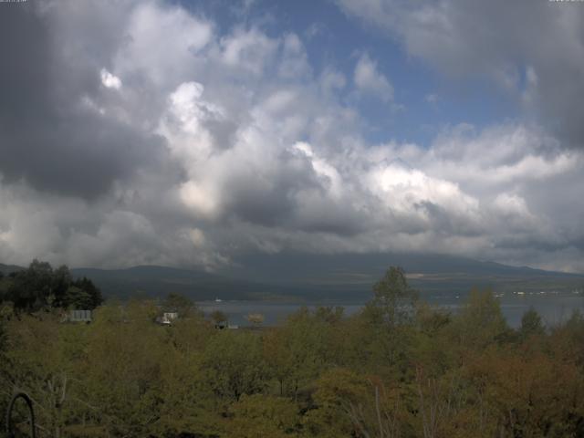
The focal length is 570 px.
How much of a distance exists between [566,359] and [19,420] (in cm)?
4644

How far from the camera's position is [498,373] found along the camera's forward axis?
37.9 metres

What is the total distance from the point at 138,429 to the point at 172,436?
6578mm

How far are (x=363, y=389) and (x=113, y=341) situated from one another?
61.9ft

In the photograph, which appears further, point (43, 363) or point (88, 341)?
point (88, 341)

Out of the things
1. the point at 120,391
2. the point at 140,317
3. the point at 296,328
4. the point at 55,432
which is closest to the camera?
the point at 55,432

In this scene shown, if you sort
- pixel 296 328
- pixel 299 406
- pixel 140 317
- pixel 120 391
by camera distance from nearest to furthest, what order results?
pixel 120 391 → pixel 299 406 → pixel 296 328 → pixel 140 317

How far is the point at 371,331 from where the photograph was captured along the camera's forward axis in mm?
51406

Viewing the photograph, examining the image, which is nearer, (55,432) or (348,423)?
(55,432)

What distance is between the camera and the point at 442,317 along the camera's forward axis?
3059 inches

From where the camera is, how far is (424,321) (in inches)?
2469

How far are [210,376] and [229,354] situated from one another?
2.82 meters

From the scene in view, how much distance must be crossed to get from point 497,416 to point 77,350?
106 feet

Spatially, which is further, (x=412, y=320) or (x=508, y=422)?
(x=412, y=320)

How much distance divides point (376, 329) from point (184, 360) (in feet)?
59.0

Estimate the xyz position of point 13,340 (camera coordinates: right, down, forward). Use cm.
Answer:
(-1854, 810, 3803)

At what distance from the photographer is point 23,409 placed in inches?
986

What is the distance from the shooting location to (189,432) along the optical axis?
3678 centimetres

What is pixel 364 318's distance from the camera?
51.6m

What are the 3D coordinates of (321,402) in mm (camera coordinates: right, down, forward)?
(1810, 11223, 34906)

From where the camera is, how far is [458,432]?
92.8 ft

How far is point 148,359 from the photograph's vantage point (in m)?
40.6

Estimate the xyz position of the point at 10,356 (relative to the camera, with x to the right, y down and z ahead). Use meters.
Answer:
(-12.83, 6.26, 26.06)
